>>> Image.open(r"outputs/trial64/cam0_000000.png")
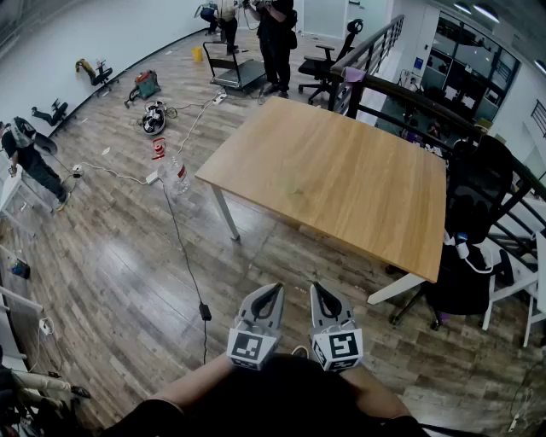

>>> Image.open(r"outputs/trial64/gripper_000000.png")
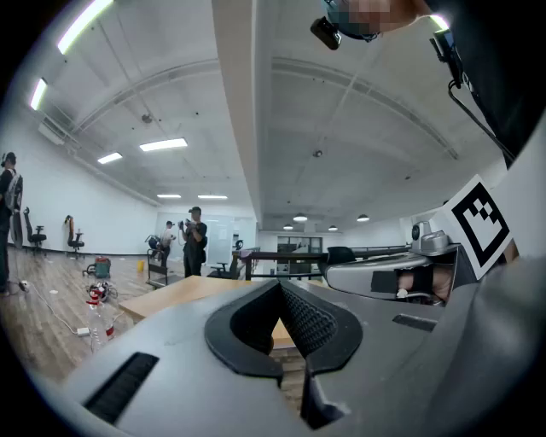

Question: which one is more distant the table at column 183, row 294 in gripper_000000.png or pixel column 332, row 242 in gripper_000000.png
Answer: pixel column 332, row 242 in gripper_000000.png

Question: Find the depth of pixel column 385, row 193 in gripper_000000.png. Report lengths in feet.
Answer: 13.7

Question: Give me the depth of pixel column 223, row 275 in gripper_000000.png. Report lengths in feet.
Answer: 7.1

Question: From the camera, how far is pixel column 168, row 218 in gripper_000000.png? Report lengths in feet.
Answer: 16.3

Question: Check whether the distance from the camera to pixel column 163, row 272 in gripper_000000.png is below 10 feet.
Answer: yes

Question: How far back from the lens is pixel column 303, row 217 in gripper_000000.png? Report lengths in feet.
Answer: 15.5

